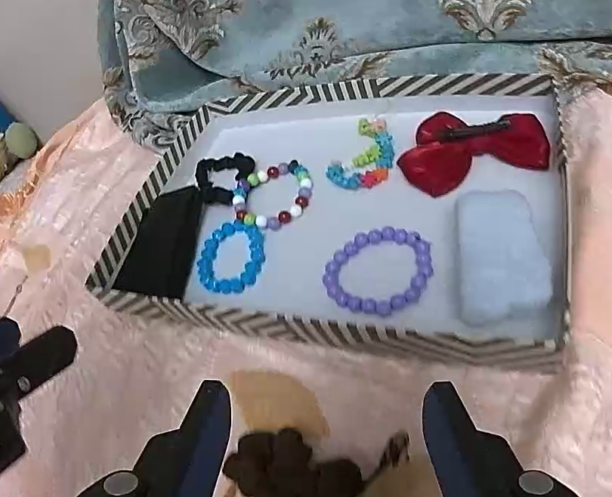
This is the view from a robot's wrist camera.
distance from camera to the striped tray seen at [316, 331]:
24.7 centimetres.
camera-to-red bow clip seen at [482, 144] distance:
31.2 centimetres.
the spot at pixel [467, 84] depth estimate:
33.8 centimetres.
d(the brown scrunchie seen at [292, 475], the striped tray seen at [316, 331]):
7.8 centimetres.
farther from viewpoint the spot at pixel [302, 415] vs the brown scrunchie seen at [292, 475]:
The spot at pixel [302, 415].
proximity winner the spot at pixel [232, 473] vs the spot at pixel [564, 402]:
The spot at pixel [564, 402].
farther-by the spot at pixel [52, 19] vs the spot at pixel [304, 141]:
18.2 centimetres.
